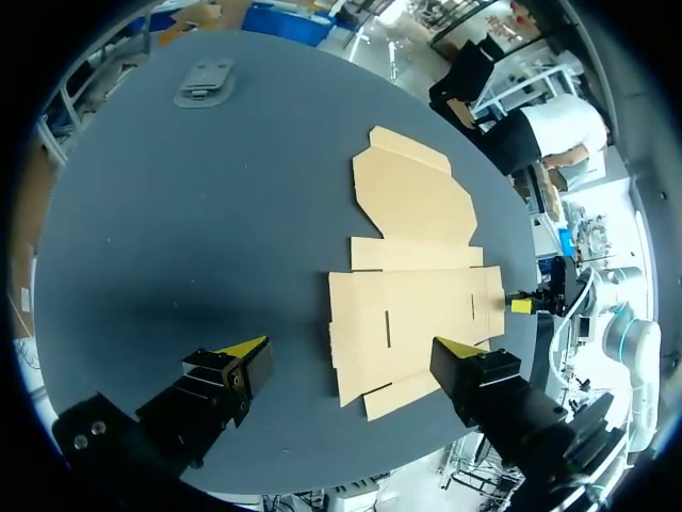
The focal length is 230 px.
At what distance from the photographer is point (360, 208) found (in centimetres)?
26.5

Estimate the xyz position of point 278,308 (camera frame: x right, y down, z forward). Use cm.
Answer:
(-6.8, 4.3, 20.2)

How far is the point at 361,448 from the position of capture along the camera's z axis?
0.214 metres

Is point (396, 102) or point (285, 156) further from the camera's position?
point (396, 102)

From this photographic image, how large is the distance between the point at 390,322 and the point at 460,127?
1.521 meters

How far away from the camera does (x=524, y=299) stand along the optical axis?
1.077 ft

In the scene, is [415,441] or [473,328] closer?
[415,441]

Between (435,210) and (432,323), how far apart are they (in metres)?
0.175

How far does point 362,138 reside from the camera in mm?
287

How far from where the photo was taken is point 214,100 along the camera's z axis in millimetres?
187

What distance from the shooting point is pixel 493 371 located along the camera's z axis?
2.56 inches

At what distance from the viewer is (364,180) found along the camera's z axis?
0.899ft

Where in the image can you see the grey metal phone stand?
(205, 80)

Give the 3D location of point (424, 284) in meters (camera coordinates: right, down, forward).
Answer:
(0.101, 0.029, 0.297)

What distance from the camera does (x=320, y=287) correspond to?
22.5 cm

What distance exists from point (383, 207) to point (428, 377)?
0.246 meters

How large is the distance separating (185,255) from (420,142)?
0.400 meters

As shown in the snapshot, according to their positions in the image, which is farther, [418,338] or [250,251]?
[418,338]
